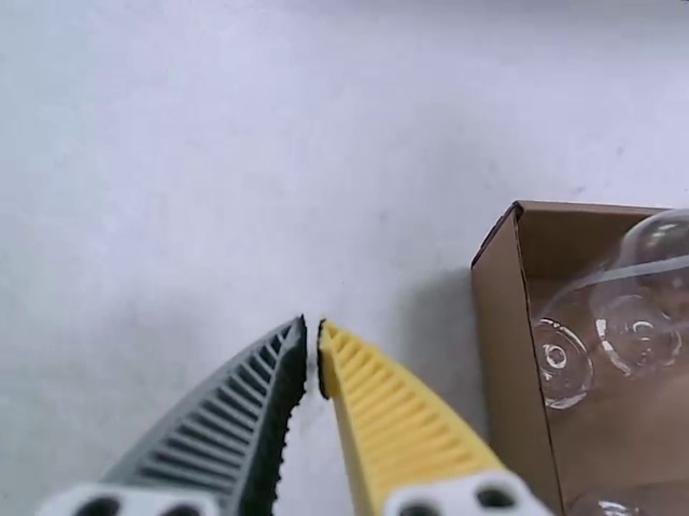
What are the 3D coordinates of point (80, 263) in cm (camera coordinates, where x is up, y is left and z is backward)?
(-0.2, 10.8, -19.9)

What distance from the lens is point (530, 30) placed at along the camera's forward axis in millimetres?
303

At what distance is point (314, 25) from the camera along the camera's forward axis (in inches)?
11.21

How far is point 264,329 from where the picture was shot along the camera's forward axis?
7.62 inches

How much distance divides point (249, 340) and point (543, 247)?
0.400ft

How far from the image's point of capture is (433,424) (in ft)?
0.31

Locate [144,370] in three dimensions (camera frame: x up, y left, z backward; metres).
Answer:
(-0.041, 0.075, -0.181)

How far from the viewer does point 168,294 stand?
0.20 m

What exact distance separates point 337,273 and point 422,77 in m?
0.13

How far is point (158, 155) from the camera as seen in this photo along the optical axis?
8.99 inches

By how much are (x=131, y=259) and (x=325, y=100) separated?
127 millimetres

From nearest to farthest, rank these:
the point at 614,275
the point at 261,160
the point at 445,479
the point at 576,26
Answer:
the point at 445,479
the point at 614,275
the point at 261,160
the point at 576,26

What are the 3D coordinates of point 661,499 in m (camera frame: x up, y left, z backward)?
(-0.088, -0.116, -0.177)

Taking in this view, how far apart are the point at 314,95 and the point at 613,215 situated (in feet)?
0.51

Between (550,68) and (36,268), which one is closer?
(36,268)

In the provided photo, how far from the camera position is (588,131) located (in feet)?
0.87

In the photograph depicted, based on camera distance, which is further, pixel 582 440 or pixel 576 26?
pixel 576 26

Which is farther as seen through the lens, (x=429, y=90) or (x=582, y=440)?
(x=429, y=90)

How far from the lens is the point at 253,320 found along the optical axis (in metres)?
0.20

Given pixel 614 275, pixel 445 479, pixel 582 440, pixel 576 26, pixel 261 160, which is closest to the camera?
pixel 445 479

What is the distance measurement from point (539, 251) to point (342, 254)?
81 mm

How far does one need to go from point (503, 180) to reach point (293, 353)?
0.17 meters

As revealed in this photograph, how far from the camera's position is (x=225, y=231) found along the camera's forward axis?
8.38 inches
